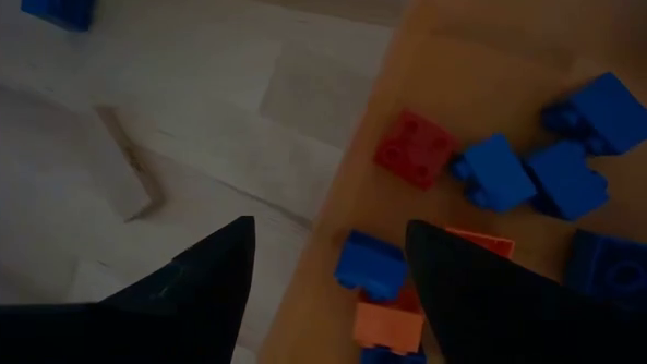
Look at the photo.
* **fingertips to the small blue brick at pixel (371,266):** 2.4 cm right, then 4.9 cm down, then 4.9 cm forward.
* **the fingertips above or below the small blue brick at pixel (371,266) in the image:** Above.
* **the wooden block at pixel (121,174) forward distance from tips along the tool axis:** 11.3 cm.
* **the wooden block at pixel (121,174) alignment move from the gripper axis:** 12.5 cm left, then 2.6 cm down.
